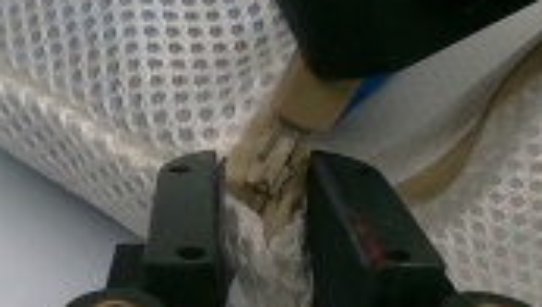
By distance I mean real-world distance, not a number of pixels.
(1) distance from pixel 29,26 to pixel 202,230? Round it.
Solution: Around 3 inches.
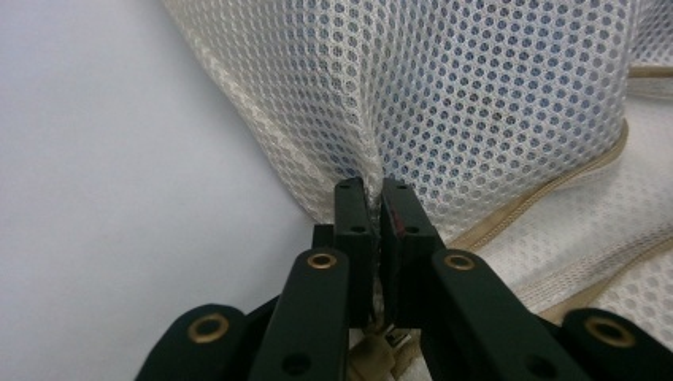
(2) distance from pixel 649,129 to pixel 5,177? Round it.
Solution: Around 12 inches.
